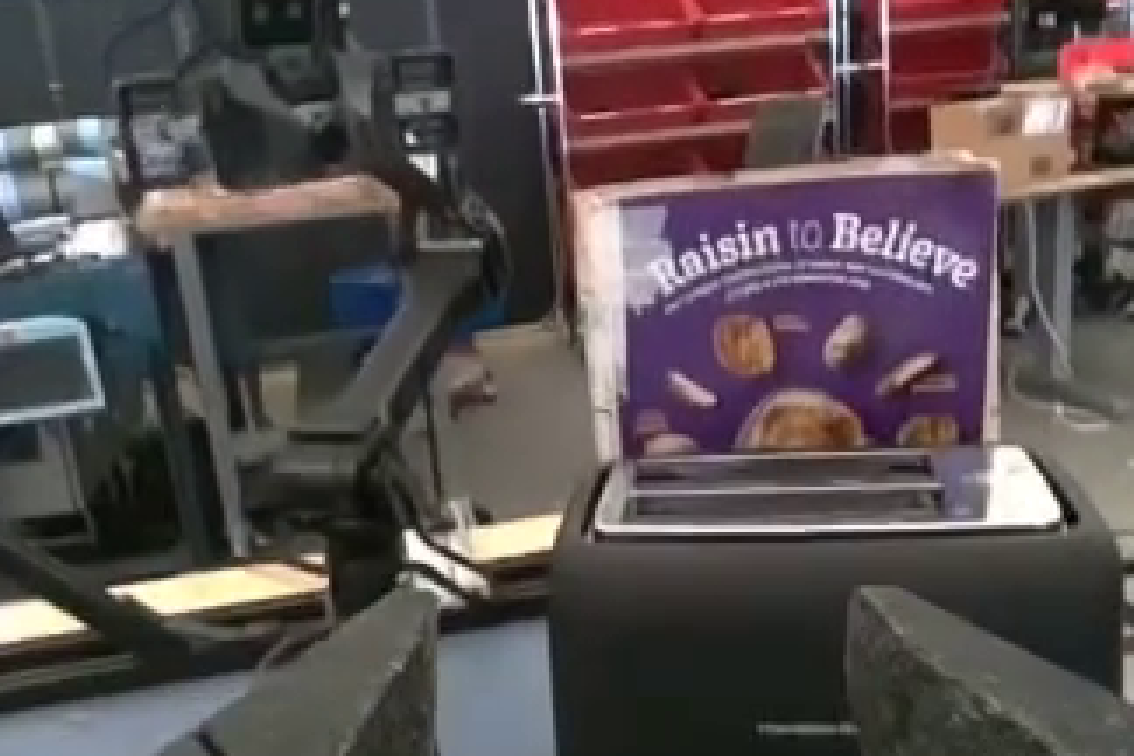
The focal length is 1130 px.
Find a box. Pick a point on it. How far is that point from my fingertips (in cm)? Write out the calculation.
Where the fingertips would meet: pixel (640, 628), depth ≈ 10.9 cm
Box: pixel (785, 285), depth ≈ 56.9 cm
Ahead = object depth − fingertip depth = 56.9 − 10.9 = 46.0 cm
Right of the fingertips ≈ 11.8 cm
Down from the fingertips ≈ -9.5 cm
Total distance = √(ahead² + right² + down²) = √(46.0² + 11.8² + (-9.5)²) = 48.4 cm
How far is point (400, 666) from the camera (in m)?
0.086
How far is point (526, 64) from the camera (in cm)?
442.5
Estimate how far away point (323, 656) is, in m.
0.087
